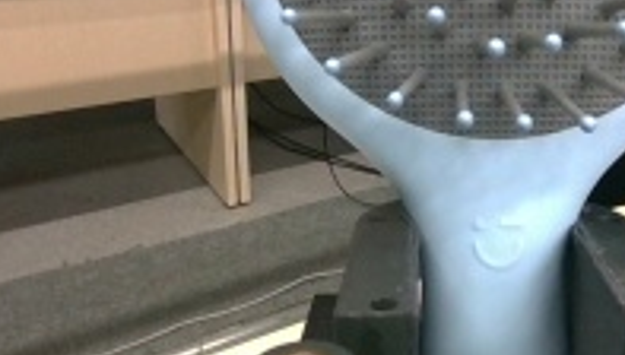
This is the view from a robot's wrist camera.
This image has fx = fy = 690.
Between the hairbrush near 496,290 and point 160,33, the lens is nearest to the hairbrush near 496,290.
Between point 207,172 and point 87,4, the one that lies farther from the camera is point 207,172.
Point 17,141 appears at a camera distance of 7.2 feet.
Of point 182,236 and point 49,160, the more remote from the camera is point 49,160.
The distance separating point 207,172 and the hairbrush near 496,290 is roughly 6.2 feet.
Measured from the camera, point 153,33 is 5.2 feet away.
